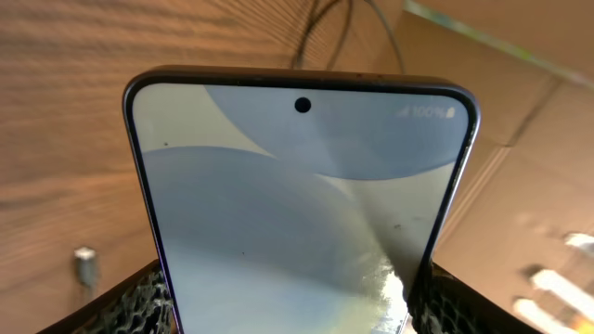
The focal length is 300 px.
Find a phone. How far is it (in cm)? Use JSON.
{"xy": [300, 162], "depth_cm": 7.1}
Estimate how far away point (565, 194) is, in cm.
81.4
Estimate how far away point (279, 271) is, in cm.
8.6
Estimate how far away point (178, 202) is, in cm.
7.6
